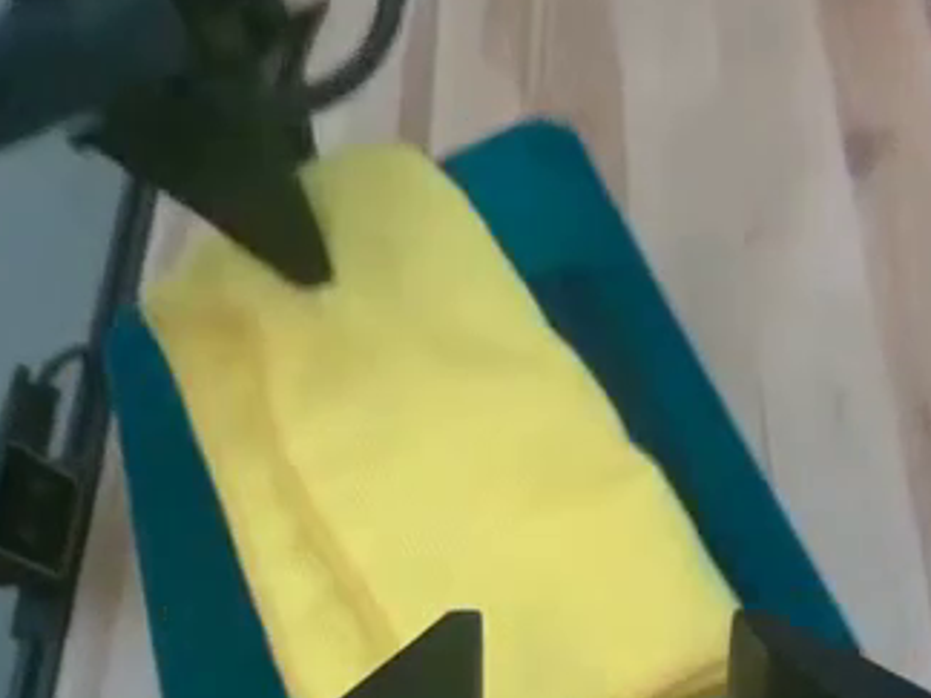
- Where does the yellow towel located at (443, 449) sit, left or right, with respect to the gripper?
= left
- How far forward until the jaws are level with the yellow towel located at (443, 449) (cm)? Number only.
= 15.4
